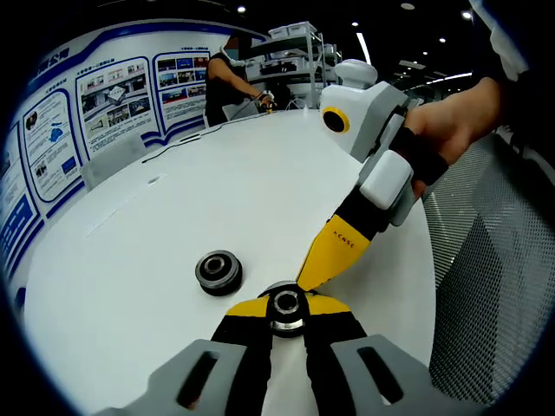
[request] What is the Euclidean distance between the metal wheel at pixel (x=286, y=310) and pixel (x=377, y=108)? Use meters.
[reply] Best guess: 0.156 meters.
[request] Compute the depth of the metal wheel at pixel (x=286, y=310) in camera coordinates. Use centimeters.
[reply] The camera is 11.1 centimeters from the metal wheel at pixel (x=286, y=310).
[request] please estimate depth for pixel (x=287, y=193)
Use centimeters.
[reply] Estimated at 27.5 centimeters.
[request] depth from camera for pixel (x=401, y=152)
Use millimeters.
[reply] 96 millimeters.
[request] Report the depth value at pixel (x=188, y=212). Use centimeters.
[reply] The camera is 25.8 centimeters from pixel (x=188, y=212).
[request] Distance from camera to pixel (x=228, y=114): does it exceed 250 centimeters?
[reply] No
